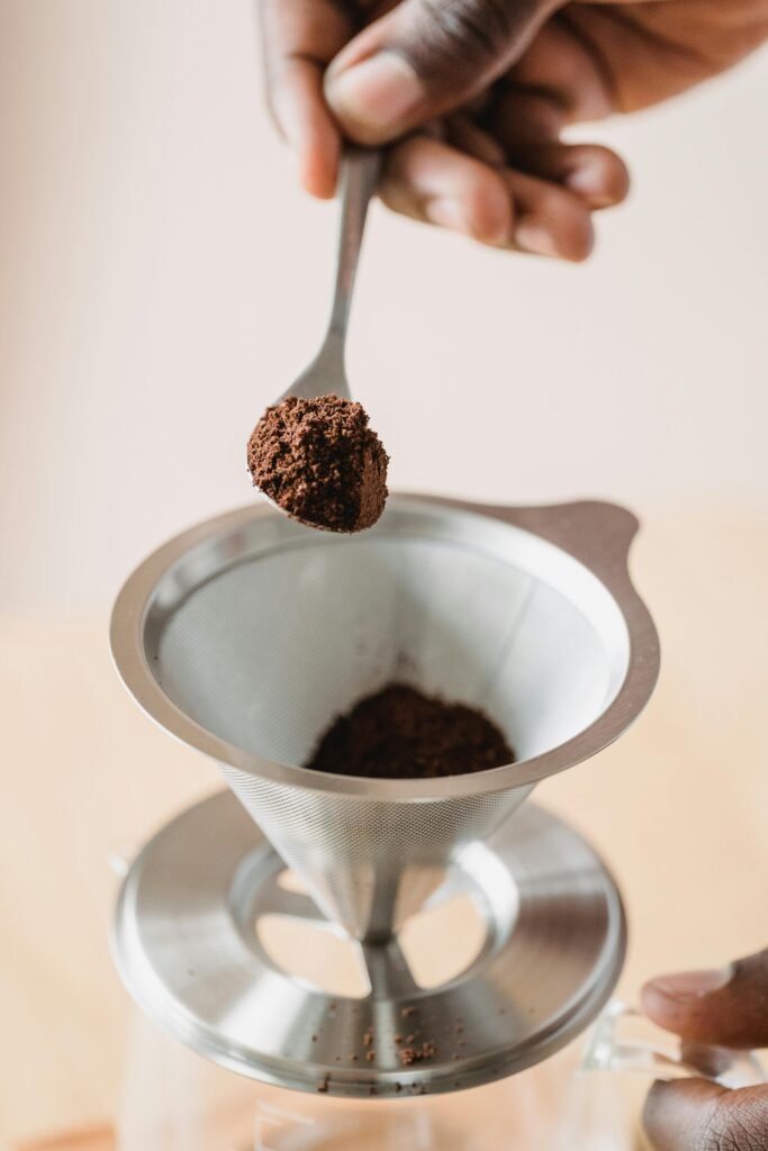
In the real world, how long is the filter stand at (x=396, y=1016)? around 4.1 inches
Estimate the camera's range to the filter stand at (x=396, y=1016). around 16.7 inches
